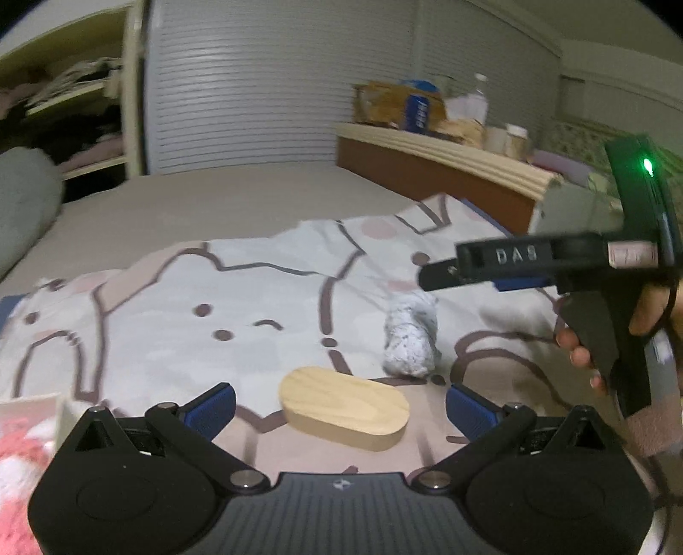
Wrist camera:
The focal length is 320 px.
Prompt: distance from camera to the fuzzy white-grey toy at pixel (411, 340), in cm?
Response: About 23.5 centimetres.

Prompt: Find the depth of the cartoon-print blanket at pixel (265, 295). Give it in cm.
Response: I'd say 32.1 centimetres.

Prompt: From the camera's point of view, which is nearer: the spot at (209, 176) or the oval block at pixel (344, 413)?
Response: The oval block at pixel (344, 413) is closer to the camera.

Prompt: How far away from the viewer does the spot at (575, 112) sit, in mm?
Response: About 1041 millimetres from the camera.

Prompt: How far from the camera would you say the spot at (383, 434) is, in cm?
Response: Its depth is about 18.5 centimetres.

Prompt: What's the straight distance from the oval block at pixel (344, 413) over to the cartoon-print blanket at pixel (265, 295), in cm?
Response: Straight line: 17.0 centimetres.

